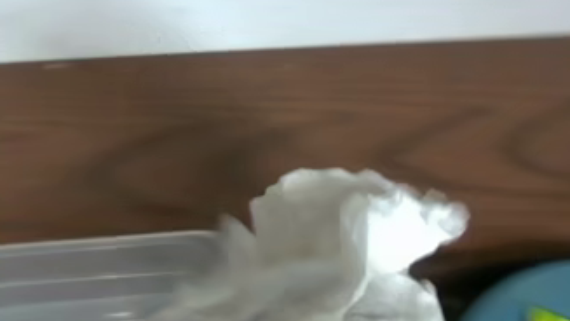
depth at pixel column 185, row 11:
0.391 m
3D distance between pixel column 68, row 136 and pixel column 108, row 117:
0.031 m
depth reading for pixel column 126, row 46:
0.409 m
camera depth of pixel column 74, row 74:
0.404 m
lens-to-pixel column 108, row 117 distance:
0.388 m
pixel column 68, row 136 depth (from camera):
0.376 m
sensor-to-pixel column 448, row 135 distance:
0.418 m
